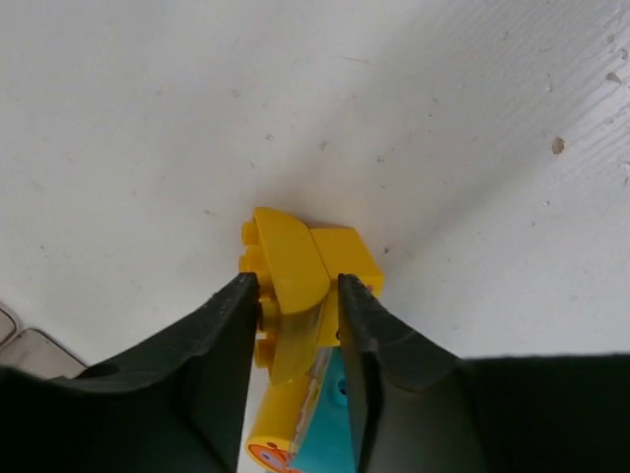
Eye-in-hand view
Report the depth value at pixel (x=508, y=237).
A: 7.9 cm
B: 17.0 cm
B
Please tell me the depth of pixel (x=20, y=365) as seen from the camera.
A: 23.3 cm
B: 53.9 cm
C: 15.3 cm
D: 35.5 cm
A
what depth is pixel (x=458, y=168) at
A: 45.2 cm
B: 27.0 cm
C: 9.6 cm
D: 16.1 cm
D
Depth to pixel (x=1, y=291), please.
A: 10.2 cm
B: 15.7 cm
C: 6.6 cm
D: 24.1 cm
D
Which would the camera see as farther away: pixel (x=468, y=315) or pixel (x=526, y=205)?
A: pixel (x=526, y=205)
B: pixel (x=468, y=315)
B
